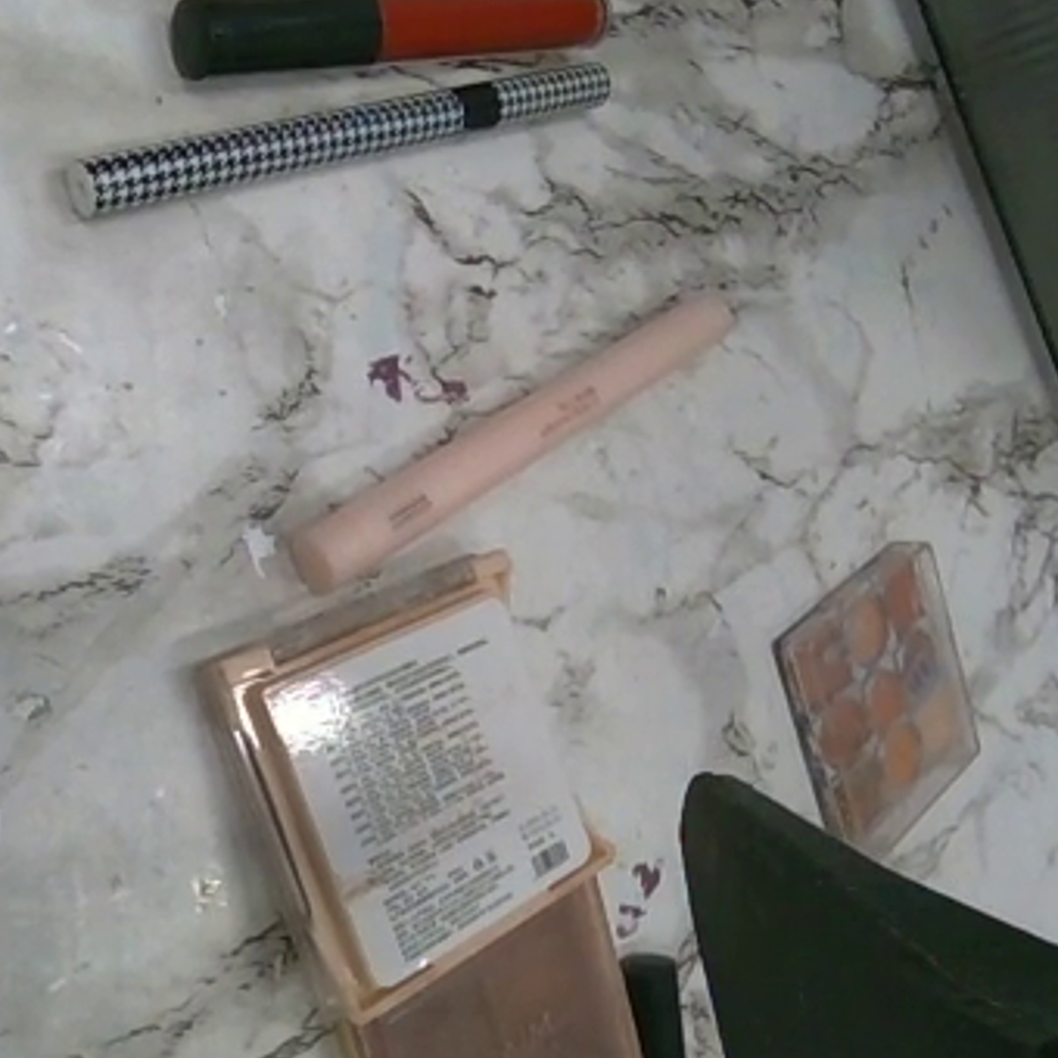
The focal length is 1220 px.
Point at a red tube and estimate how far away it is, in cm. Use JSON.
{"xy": [496, 17], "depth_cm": 24.4}
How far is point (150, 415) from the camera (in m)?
0.214
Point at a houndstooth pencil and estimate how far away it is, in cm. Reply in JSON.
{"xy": [160, 172], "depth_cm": 20.5}
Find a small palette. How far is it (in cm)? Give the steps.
Pixel: (869, 670)
Edges: (847, 580), (911, 823)
Span in pixels = √((911 - 847)² + (823 - 580)²) = 251 px
Physical span ≈ 7.4 cm
Distance = focal length · physical span / span in pixels = 1220 · 7.4 / 251 = 36.0 cm
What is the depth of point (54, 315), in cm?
20.3
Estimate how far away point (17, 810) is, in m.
0.202
